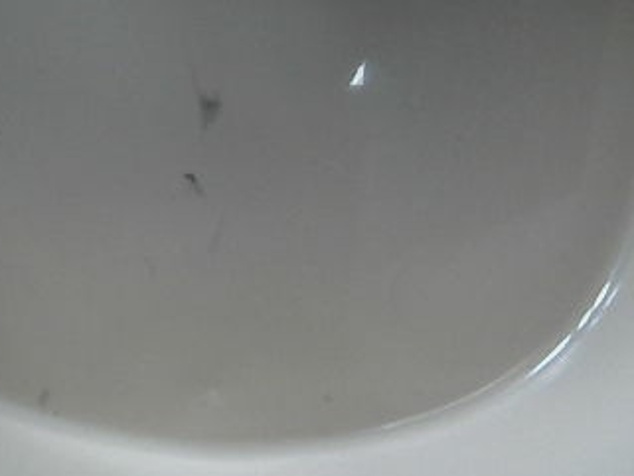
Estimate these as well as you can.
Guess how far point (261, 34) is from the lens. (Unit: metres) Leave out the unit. 0.209
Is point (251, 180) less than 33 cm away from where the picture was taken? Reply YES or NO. YES.
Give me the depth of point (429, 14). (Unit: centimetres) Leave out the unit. 22.0
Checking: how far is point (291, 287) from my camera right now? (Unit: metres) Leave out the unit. 0.204
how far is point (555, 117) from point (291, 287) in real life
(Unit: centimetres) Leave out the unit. 7.6
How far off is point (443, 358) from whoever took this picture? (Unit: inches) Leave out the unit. 8.3
